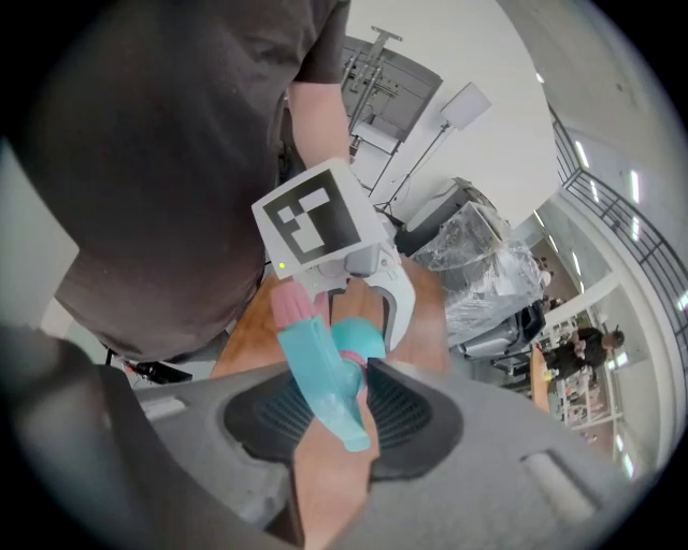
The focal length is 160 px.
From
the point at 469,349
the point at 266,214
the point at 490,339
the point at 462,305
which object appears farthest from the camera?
the point at 469,349

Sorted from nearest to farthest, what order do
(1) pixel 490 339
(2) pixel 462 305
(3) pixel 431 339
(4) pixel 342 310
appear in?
(4) pixel 342 310 < (3) pixel 431 339 < (2) pixel 462 305 < (1) pixel 490 339

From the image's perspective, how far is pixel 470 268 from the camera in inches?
27.63

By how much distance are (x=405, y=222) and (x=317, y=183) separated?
2.15 metres

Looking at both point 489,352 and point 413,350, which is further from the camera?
point 489,352

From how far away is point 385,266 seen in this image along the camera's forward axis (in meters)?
0.14

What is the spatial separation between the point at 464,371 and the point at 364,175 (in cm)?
234.8

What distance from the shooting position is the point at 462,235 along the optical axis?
73.6 centimetres

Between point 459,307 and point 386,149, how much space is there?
155.1cm

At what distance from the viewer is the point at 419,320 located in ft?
1.58

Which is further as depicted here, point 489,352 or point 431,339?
point 489,352

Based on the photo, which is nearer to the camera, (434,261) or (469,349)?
(434,261)

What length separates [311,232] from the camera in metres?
0.10

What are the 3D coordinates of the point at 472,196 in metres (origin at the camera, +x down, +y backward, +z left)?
(-0.644, -1.042, -1.025)

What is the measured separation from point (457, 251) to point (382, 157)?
1.32 meters

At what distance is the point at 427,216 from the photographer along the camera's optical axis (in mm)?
1514

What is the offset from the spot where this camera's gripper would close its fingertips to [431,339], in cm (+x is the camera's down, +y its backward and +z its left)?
(15.1, -35.2, -27.8)

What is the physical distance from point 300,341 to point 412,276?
584 millimetres

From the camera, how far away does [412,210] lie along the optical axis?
1834 mm

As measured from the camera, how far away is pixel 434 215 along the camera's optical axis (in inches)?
55.66

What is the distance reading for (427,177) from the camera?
4.940ft

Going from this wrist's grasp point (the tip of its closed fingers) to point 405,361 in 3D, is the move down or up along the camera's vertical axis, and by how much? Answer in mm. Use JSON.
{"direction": "down", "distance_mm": 176}

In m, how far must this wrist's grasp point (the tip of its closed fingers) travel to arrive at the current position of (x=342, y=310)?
0.30

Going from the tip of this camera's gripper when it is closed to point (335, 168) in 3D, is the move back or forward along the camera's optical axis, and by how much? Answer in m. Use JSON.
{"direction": "back", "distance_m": 0.027}

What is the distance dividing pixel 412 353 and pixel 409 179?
1.79 meters

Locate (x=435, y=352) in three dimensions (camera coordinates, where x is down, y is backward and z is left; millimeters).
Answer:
(240, -439, -279)

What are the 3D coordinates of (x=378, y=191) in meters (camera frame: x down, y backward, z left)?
(-0.972, -1.741, -0.384)
